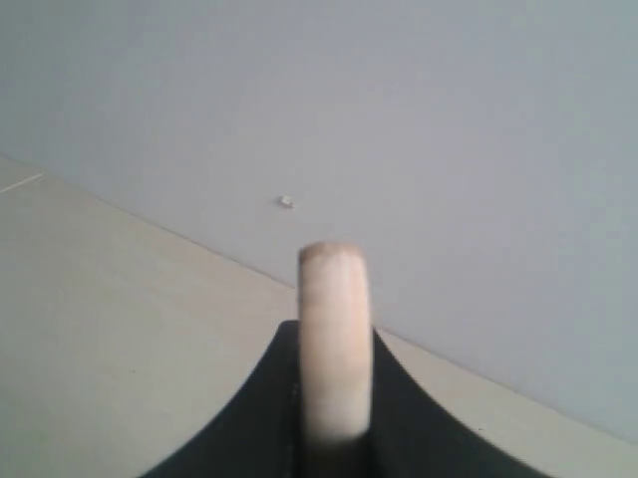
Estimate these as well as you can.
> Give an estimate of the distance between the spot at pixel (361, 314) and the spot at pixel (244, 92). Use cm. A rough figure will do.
Roughly 48cm
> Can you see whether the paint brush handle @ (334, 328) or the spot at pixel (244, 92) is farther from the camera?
The spot at pixel (244, 92)
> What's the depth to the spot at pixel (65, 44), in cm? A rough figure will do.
Roughly 66cm
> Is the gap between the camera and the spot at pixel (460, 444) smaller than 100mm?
Yep
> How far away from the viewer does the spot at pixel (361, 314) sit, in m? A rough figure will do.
Roughly 0.08m
